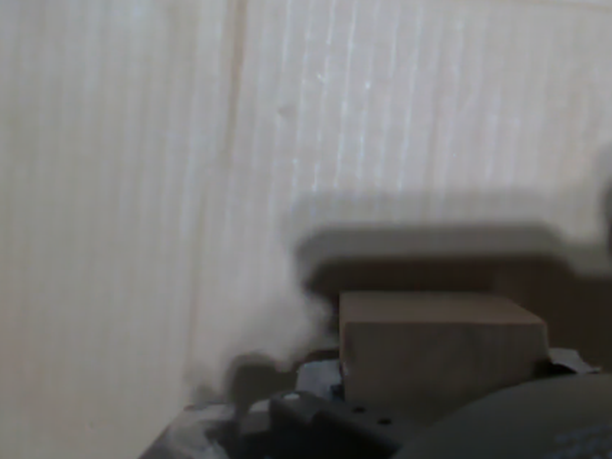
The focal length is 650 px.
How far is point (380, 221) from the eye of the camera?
243 mm

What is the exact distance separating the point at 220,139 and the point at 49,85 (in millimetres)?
65

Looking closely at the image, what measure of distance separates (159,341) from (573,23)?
192 mm

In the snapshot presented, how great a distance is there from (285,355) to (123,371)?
0.202 ft

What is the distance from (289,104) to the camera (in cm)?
24.0

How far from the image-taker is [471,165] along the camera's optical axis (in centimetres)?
24.0

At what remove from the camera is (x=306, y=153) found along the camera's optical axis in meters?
0.242

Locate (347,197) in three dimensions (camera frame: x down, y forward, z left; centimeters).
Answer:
(-1.2, 24.3, -1.5)

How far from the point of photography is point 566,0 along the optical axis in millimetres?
234

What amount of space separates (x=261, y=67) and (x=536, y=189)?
0.111 m

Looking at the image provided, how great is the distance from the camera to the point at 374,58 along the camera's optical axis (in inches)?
9.37

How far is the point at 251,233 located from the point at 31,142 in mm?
88

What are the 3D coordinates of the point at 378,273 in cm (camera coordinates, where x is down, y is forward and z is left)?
(1.7, 24.5, -2.7)

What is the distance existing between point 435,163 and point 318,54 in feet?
0.193

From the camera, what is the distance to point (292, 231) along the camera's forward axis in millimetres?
245

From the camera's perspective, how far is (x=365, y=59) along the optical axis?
238mm

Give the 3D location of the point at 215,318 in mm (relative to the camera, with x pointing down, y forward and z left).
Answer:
(34, 248, 34)

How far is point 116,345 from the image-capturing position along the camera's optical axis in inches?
9.85
